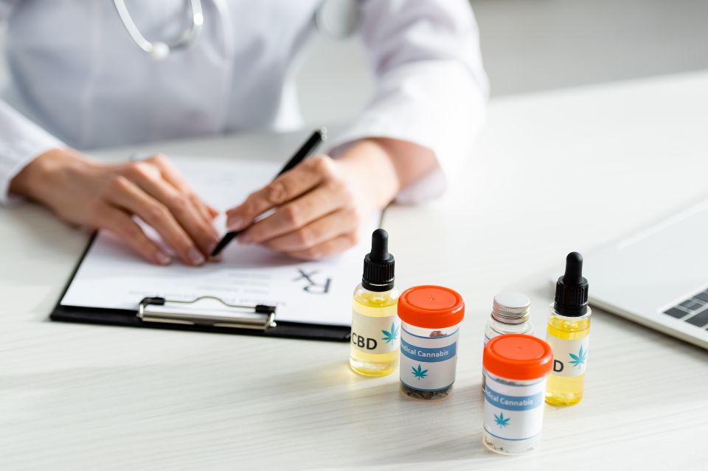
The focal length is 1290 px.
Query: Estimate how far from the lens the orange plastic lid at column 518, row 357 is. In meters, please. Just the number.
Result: 0.756
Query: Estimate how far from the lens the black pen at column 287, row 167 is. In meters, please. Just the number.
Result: 0.997
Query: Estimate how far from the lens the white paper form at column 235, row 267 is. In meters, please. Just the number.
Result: 0.965
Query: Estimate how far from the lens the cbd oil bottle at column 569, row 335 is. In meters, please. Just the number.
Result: 0.797
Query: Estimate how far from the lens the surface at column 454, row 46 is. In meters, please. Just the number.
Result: 1.198
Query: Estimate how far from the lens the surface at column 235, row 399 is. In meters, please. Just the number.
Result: 0.816
